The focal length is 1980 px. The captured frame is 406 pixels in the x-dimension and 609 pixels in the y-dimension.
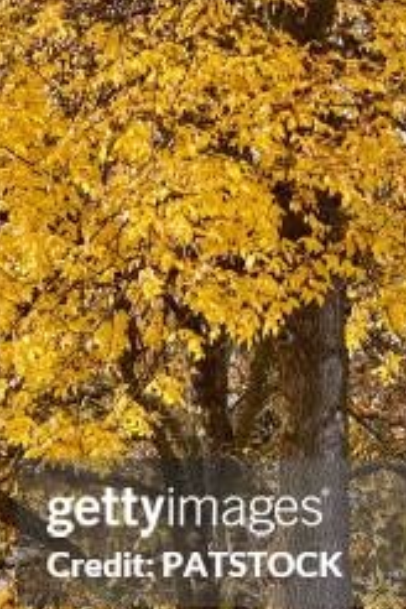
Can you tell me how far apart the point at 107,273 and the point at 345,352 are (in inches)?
82.0

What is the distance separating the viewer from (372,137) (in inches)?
438

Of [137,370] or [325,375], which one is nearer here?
[325,375]

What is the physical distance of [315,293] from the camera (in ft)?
38.3

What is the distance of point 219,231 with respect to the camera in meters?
11.2

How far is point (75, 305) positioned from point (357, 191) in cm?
193

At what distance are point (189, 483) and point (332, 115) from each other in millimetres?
5910

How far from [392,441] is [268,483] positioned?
227cm

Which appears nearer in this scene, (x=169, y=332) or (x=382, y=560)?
(x=169, y=332)

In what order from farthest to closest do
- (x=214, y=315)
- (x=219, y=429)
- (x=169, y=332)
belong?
(x=219, y=429) → (x=169, y=332) → (x=214, y=315)

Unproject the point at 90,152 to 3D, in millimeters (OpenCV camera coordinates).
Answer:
(-657, -888, 11529)

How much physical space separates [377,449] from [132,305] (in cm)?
638

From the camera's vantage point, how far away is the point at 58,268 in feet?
38.8

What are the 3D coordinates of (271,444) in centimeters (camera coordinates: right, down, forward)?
(61, 126, 1794)

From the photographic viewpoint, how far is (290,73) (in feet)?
36.9

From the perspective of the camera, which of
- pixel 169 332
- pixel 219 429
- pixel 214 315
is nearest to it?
pixel 214 315

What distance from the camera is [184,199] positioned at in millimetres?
10848

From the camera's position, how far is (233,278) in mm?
11387

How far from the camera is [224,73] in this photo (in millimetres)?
11089

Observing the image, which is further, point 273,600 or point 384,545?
point 384,545

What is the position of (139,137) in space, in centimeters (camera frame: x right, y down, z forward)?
(-35, -92, 1093)

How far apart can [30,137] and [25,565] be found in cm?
806

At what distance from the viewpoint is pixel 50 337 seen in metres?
11.9
